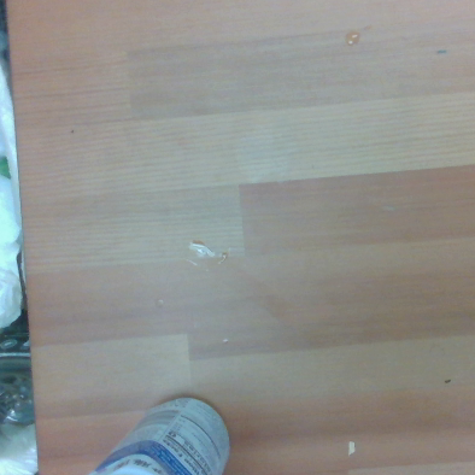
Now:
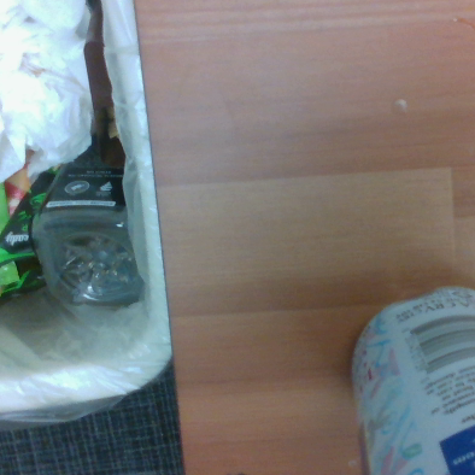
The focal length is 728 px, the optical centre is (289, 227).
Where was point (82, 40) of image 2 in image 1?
[17, 250]
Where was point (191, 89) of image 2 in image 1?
[51, 296]
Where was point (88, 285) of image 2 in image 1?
[12, 410]
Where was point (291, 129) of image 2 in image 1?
[103, 315]
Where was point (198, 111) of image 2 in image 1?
[54, 307]
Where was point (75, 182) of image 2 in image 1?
[7, 340]
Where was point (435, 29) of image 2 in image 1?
[176, 265]
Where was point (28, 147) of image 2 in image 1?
out of view
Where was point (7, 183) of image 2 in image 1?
out of view
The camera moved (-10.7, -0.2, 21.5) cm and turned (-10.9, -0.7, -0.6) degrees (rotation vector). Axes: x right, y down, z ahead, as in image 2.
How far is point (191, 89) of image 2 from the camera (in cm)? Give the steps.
Same point in image 1: (51, 296)
Lens distortion: small
With the camera's turn undone = (51, 296) rotated by (10.9, 0.7, 0.6) degrees = (61, 155)
Disparity in x = 61 - 191 = -130 px
Pixels from centre = 61 - 289 = -228 px
Depth = (focal length * move right - pixels from centre * move ahead) / disparity = (728 * (-10.7) - (-228) * 21.5) / (-130) = (-7789.6 - (-4902)) / (-130) = -2887.6 / (-130) = 22.2 cm
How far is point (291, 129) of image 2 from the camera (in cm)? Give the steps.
Same point in image 1: (103, 315)
Lens distortion: small
With the camera's turn undone = (103, 315) rotated by (10.9, 0.7, 0.6) degrees = (113, 174)
Disparity in x = 113 - 291 = -178 px
Pixels from centre = 113 - 289 = -176 px
Depth = (focal length * move right - pixels from centre * move ahead) / disparity = (728 * (-10.7) - (-176) * 21.5) / (-178) = (-7789.6 - (-3784)) / (-178) = -4005.6 / (-178) = 22.5 cm
